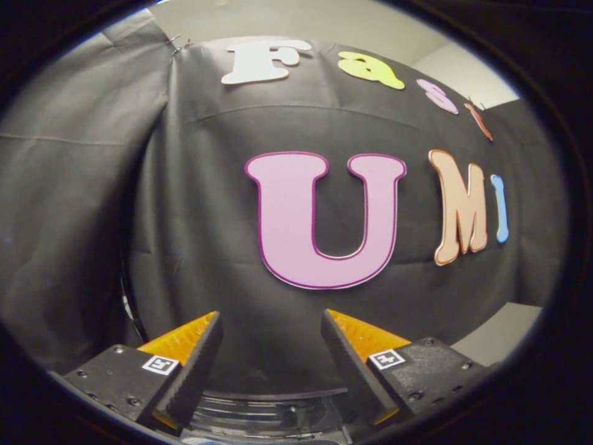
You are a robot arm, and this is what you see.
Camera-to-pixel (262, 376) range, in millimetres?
323
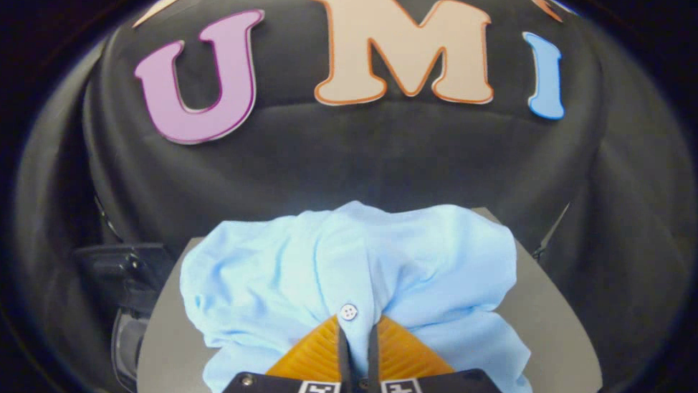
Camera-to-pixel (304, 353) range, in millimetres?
83
